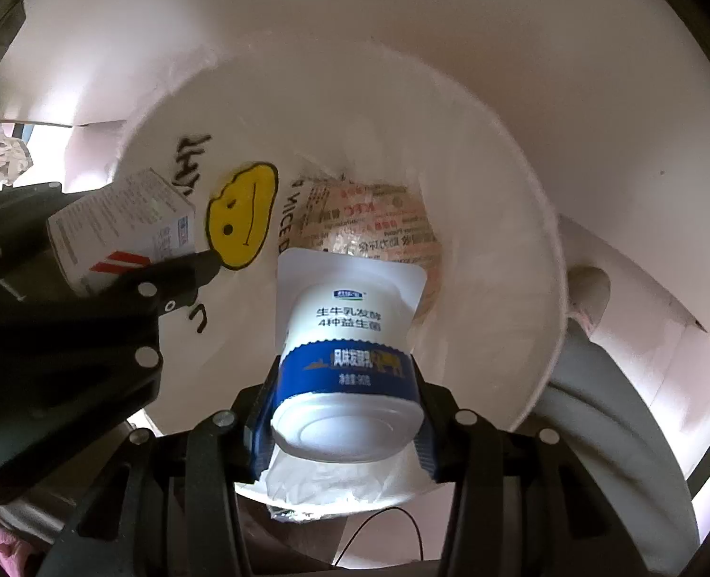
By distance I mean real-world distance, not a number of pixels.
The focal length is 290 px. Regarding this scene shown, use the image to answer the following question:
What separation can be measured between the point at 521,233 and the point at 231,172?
0.209 m

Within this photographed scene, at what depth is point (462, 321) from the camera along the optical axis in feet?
0.646

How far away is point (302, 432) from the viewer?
0.075 metres

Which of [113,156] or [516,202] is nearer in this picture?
[516,202]

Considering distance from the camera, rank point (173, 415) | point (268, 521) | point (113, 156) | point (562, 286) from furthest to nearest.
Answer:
point (268, 521) → point (173, 415) → point (113, 156) → point (562, 286)

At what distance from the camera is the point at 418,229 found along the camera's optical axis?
33.3 cm

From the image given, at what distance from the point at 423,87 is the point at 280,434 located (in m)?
0.126

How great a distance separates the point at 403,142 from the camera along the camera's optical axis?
0.148 meters

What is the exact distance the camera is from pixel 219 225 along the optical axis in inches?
9.37

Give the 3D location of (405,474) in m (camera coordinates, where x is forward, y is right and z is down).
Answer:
(0.127, 0.027, 0.096)

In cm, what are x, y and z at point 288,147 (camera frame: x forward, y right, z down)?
(19.9, -5.0, -10.8)

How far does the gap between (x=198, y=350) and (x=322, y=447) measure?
18.1cm

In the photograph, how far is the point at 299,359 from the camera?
8.2 cm

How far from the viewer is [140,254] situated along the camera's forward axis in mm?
82

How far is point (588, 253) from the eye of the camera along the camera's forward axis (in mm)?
303

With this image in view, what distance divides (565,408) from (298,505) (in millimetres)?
216

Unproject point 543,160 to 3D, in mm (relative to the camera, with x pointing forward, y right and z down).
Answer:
(239, 200, -135)

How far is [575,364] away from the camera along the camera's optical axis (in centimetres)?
21.6

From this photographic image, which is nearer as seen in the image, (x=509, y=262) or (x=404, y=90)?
(x=404, y=90)

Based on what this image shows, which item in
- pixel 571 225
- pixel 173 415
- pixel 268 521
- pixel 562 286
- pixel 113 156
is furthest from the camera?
pixel 571 225

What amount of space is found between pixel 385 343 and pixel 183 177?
0.182m

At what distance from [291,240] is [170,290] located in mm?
264

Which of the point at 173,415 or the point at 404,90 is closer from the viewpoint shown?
the point at 404,90
